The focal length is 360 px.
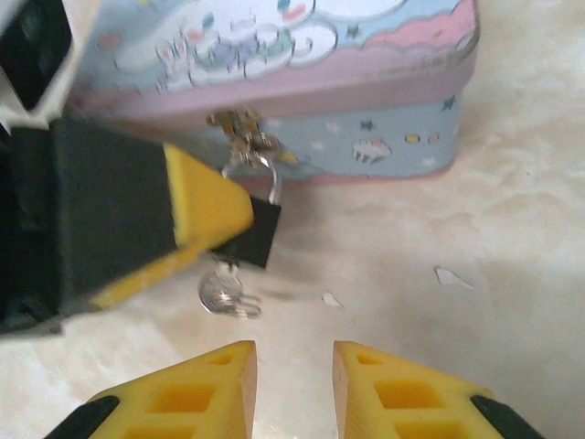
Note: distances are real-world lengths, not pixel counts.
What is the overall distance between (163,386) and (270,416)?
10.3cm

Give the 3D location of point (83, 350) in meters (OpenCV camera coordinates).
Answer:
(-0.118, 0.072, 0.200)

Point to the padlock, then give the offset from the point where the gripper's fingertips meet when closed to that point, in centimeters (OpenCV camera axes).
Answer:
(260, 233), offset (-1.3, -3.1, 5.2)

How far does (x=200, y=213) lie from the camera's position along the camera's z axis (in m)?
0.120

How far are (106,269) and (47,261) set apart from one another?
2.0cm

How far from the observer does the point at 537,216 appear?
151mm

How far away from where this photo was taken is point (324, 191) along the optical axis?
188mm

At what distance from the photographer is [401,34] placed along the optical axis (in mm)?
118

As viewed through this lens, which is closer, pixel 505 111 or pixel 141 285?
pixel 141 285

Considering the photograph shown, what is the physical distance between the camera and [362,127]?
0.469 feet

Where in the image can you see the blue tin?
(366, 137)

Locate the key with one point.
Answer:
(221, 294)

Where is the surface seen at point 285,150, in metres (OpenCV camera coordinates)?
(-0.003, -0.033, 0.165)

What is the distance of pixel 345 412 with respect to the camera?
76 millimetres

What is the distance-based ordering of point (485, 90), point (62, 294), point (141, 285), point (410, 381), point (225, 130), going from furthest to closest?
point (485, 90) → point (225, 130) → point (141, 285) → point (62, 294) → point (410, 381)

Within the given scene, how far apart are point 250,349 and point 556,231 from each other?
0.136 meters

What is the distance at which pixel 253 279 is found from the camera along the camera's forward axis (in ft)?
0.601

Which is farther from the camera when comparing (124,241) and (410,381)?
(124,241)

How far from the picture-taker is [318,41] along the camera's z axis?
129 mm
